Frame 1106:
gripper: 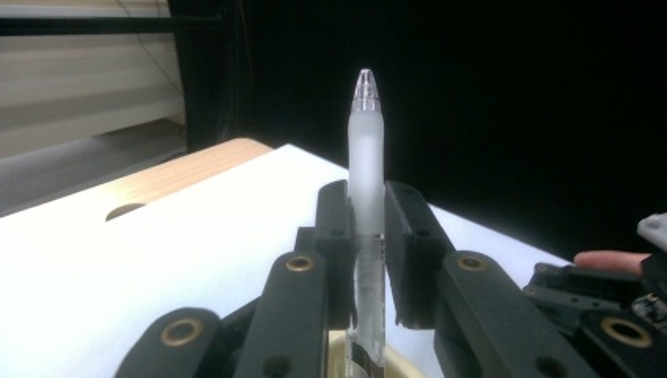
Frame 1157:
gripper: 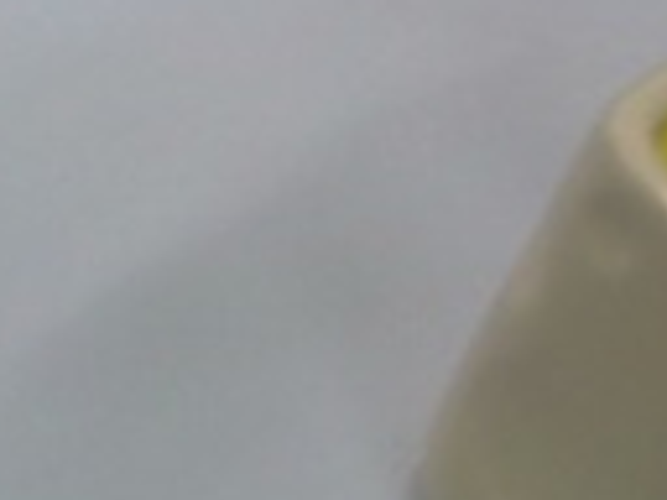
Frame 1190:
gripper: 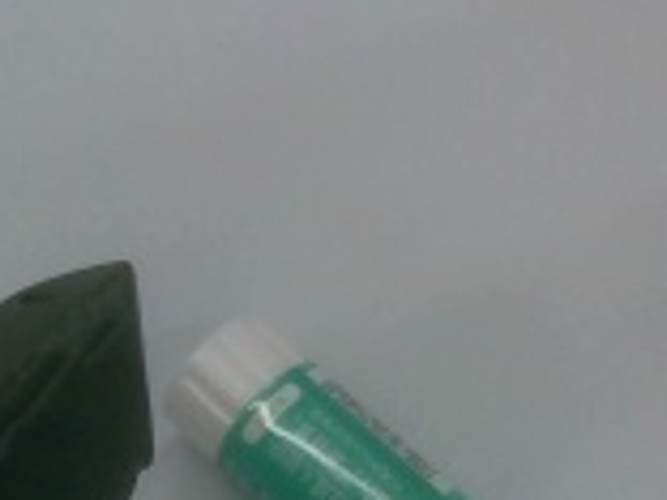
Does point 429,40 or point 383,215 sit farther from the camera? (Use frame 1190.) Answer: point 429,40
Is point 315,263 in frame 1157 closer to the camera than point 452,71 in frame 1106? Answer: yes
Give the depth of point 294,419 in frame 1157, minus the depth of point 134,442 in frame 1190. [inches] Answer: 6.2
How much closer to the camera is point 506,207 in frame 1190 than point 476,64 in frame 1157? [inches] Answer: 5.0
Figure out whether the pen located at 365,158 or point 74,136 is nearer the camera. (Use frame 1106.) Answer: pen located at 365,158
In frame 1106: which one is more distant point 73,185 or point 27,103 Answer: point 73,185
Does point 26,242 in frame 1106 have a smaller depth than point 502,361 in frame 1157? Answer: no
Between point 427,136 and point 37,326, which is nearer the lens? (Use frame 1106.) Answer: point 37,326
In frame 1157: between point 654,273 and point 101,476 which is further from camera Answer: point 101,476
